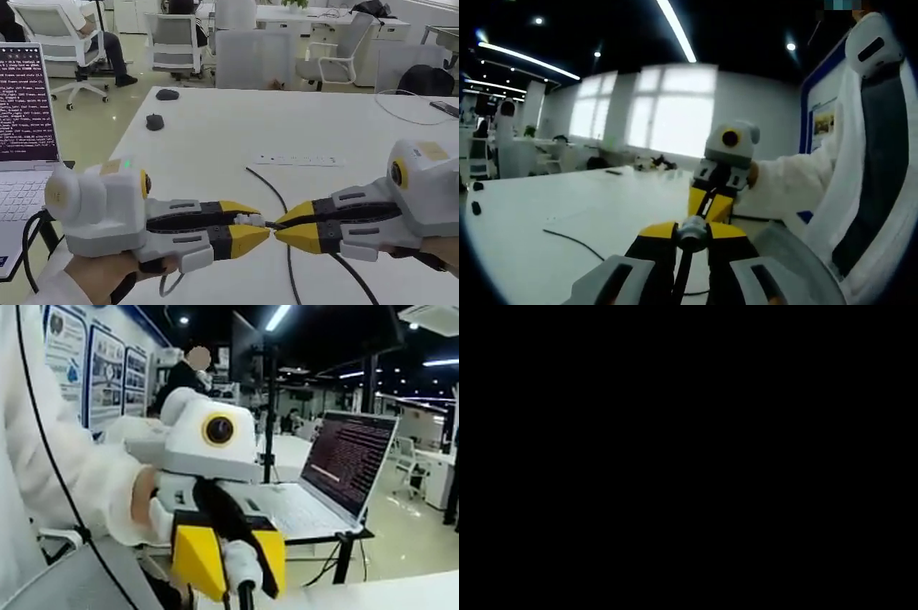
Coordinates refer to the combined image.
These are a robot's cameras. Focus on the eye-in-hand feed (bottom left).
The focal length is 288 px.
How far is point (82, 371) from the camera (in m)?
2.067
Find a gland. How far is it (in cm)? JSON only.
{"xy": [241, 566], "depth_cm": 14.0}
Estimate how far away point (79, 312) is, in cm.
177.8
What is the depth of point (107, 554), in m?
0.319
